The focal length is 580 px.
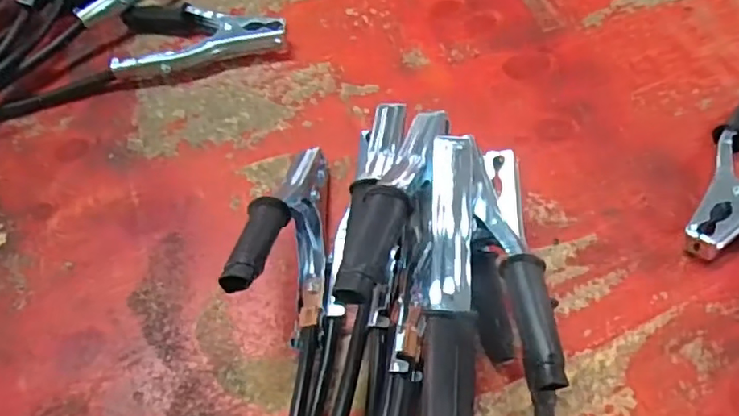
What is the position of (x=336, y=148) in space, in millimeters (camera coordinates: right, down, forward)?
(-24, -43, 427)

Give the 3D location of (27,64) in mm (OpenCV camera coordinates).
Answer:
(-280, -118, 478)

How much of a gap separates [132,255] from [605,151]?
1.093 ft

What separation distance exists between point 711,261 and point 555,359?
0.17 metres

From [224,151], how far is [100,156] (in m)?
0.10

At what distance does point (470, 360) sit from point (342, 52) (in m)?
0.31

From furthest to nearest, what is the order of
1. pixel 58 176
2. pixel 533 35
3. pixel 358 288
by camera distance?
pixel 533 35 > pixel 58 176 > pixel 358 288

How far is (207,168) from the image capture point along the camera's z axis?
421mm

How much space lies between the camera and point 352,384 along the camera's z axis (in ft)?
0.98

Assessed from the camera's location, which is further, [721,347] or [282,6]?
[282,6]

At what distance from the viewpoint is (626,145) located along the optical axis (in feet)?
1.36

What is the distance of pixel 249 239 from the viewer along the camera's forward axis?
1.002 ft

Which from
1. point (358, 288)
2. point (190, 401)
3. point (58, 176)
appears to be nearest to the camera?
point (358, 288)

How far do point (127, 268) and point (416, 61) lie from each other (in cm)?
26.8

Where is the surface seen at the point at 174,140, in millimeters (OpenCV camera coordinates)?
(-147, -51, 438)

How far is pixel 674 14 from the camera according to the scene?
0.49 meters

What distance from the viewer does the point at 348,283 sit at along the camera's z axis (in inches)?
9.75

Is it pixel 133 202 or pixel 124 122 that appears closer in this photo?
pixel 133 202

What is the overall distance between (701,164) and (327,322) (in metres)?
0.28

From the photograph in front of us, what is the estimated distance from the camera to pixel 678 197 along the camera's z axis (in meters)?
0.39

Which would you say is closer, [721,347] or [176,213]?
[721,347]

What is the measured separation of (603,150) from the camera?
0.41 meters

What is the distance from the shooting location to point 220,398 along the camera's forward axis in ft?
1.08
